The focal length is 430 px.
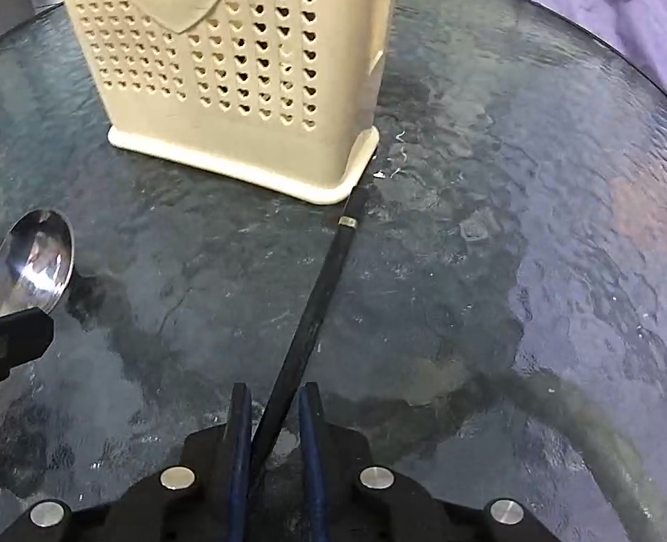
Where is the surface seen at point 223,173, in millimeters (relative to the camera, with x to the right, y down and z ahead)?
(-48, -44, 185)

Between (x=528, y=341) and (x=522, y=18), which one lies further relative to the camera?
(x=522, y=18)

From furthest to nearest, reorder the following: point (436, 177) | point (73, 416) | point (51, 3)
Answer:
point (51, 3) → point (436, 177) → point (73, 416)

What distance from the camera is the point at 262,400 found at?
0.433ft

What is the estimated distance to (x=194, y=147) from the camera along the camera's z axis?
0.606ft

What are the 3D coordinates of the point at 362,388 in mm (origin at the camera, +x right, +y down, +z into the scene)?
(10, 38, 137)

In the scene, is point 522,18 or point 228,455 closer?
point 228,455

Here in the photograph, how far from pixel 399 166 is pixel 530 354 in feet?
0.348

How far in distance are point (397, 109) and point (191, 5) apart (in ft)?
0.455

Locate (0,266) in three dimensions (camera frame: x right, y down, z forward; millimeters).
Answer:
(-132, -3, 134)

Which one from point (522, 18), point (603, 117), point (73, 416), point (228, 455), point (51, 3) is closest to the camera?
point (228, 455)

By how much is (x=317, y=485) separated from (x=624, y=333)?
15.6 centimetres

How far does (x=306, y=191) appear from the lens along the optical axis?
179 millimetres

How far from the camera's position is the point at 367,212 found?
182mm

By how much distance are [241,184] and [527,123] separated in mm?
181

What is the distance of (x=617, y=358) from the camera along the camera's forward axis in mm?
151

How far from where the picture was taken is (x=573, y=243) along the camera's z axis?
184mm

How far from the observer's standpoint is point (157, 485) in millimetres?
70

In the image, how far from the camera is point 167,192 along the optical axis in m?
0.181

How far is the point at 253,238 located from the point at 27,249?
92 mm

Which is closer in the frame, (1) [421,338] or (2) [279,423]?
(2) [279,423]

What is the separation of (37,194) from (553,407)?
25.1 centimetres

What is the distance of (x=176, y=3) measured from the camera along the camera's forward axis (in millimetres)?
121
